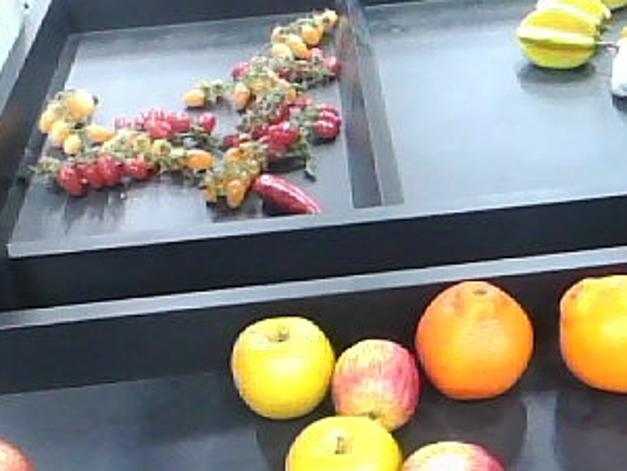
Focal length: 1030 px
Width-wise, the orange at (473,334) comes in at 89mm.
As far as I can tell, the orange at (473,334) is 767mm from the camera.
